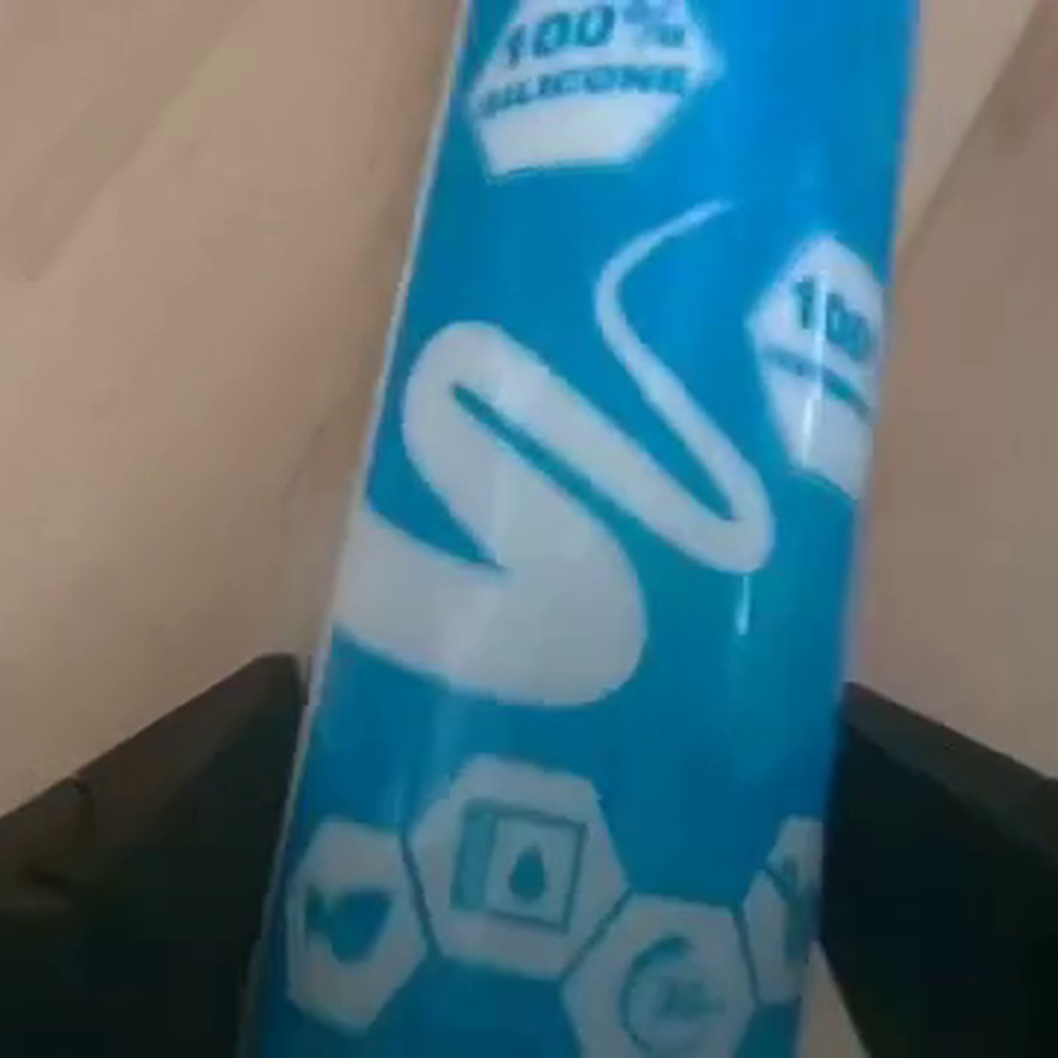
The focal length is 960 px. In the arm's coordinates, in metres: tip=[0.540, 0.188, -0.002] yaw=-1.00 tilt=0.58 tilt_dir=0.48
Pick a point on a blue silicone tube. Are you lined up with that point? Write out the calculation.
Blue silicone tube: at (551, 856)
Going straight down, the gripper lands at: (534, 696)
Error right in the picture ≈ -0.004 m
Error up in the picture ≈ -0.014 m
Picture right, in the arm's axes = (cos(yaw), sin(yaw)) = (cos(-1.00), sin(-1.00)) = (0.540, -0.841)
Picture up, in the arm's axes = (-sin(yaw), cos(yaw)) = (0.841, 0.540)
Move = error right × picture right + error up × picture up = -0.004 × (0.540, -0.841) + (-0.014) × (0.841, 0.540) = (-0.014, -0.004) m
New position = tip + move = (0.540, 0.188) + (-0.014, -0.004) = (0.526, 0.184) m
Length of the move = √((-0.014)² + (-0.004)²) = 0.015 m
Lined up (within 0.02 m)? 0.015 < 0.02, so yes
